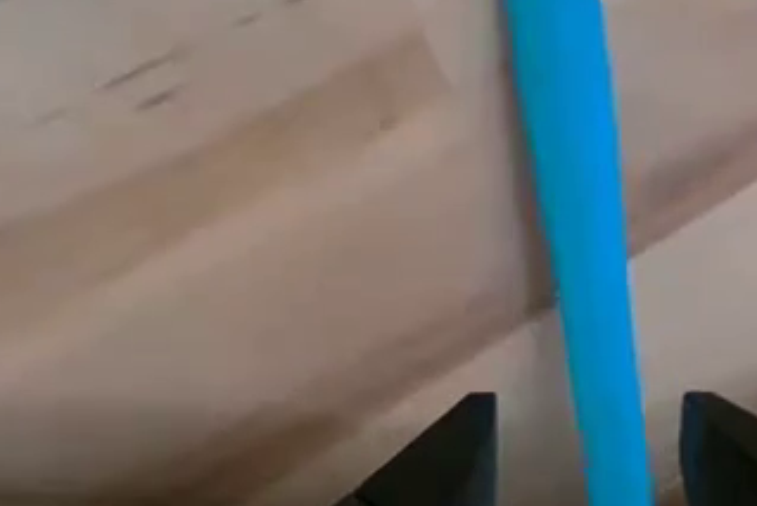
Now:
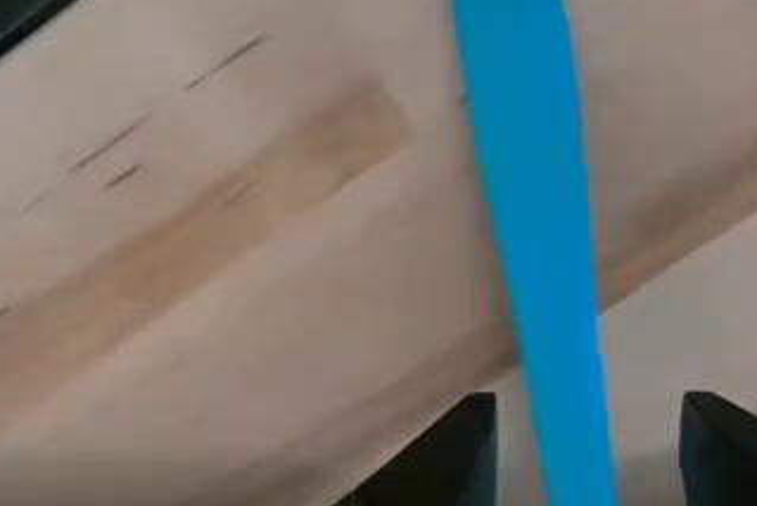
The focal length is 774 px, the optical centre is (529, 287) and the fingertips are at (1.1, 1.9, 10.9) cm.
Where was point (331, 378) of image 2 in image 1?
[355, 321]
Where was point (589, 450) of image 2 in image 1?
[620, 401]
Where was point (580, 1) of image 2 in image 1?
[603, 0]
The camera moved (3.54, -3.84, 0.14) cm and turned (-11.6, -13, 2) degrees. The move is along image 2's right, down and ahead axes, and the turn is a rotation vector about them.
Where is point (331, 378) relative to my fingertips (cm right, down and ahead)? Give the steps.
In image 1: (355, 321)
Lens distortion: small
Without the rotation = (355, 321) rotated by (11.6, 13, -2) degrees = (532, 167)
Disparity in y = 167 - 378 = -211 px
Pixels from centre = 167 - 287 = -120 px
Depth = (focal length · move down - pixels from centre · move ahead) / disparity = (774 · (-3.84) - (-120) · 0.14) / (-211) = (-2972.16 - (-16.8)) / (-211) = -2955.36 / (-211) = 14.0 cm
Right of the camera = (x - centre x) · depth / focal length = (331 - 529) · 14.0 / 774 = -3.6 cm
Down from the camera = (y - centre y) · depth / focal length = (378 - 287) · 14.0 / 774 = 1.6 cm
From the fingertips = (right, down, depth) - fingertips = (-3.6, 1.6, 14.0) - (1.1, 1.9, 10.9) = (-4.7, -0.3, 3.1) cm
Between the fingers? no
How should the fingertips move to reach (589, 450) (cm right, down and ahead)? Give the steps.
In image 1: (620, 401)
Lens distortion: small
Without the rotation = (620, 401) rotated by (11.6, 13, -2) degrees = (806, 238)
Disparity in x = 806 - 589 = 217 px
Pixels from centre = 806 - 529 = 277 px
Depth = (focal length · move right - pixels from centre · move ahead) / disparity = (774 · 3.54 - 277 · 0.14) / 217 = (2739.96 - 38.78) / 217 = 2701.18 / 217 = 12.4 cm
Right of the camera = (x - centre x) · depth / focal length = (589 - 529) · 12.4 / 774 = 1.0 cm
Down from the camera = (y - centre y) · depth / focal length = (450 - 287) · 12.4 / 774 = 2.6 cm
From the fingertips = (right, down, depth) - fingertips = (1.0, 2.6, 12.4) - (1.1, 1.9, 10.9) = (-0.1, 0.7, 1.5) cm
Between the fingers? maybe
